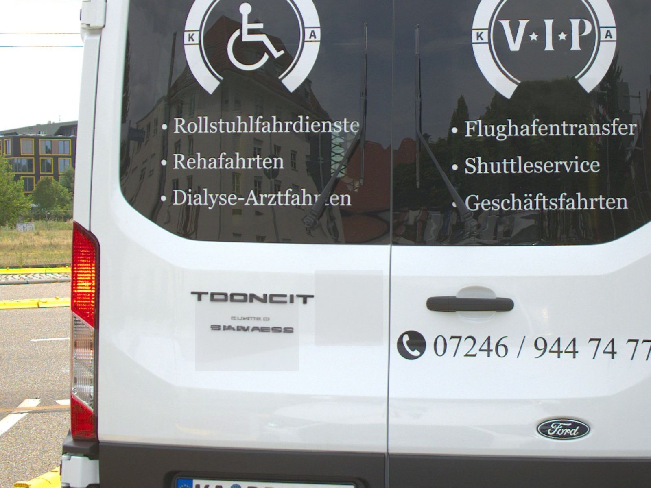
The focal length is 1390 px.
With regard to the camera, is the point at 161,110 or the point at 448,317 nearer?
the point at 448,317

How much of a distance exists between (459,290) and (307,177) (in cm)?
54

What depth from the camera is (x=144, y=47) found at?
4096 millimetres

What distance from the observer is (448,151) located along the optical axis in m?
3.79

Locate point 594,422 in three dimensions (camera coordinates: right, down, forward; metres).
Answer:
(0.72, 0.48, 3.74)

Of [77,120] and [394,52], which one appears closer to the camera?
[394,52]

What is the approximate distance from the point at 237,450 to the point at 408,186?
86 centimetres

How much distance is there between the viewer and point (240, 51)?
3925 millimetres

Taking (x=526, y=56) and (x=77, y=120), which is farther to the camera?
(x=77, y=120)

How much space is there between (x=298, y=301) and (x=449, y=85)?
72cm

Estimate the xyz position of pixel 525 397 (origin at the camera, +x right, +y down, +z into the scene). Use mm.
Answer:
(536, 409, 3741)

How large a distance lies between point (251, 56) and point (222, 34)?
31.9 inches

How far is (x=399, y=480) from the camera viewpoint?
3.76m

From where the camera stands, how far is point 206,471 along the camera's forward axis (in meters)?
3.88

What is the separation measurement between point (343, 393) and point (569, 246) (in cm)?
75

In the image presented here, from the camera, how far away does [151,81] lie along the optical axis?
406cm

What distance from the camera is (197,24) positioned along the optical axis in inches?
155

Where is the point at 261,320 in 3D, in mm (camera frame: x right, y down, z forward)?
(-179, 210, 3860)

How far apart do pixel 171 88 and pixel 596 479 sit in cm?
161

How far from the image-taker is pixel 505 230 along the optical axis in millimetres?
3818

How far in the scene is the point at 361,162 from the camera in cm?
380
